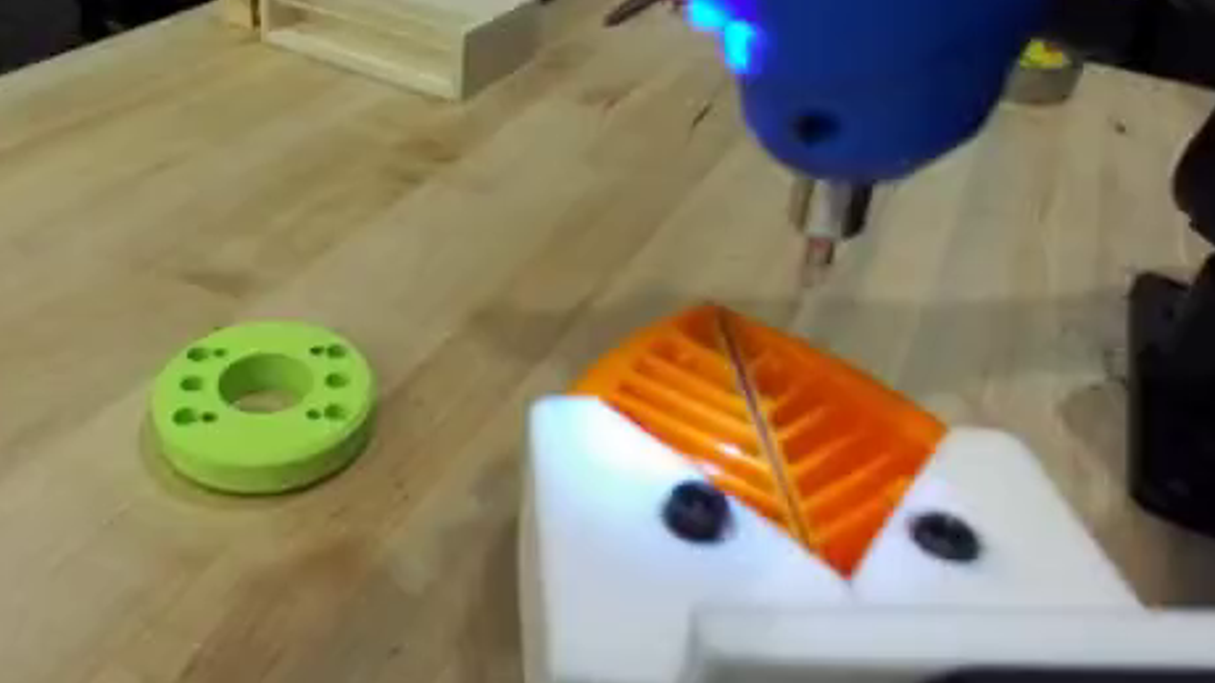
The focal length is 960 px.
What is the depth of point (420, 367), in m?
0.435
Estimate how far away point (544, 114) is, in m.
0.670
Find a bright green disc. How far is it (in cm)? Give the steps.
Pixel: (267, 388)
Edges: (151, 407), (372, 407)
Apparent size = 372 - 151 = 221 px
Actual size ~ 8.5 cm
Depth = focal length * actual size / apparent size = 960 * 8.5 / 221 = 36.9 cm
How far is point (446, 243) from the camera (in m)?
0.524
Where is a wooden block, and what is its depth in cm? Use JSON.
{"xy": [425, 27], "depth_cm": 67.1}
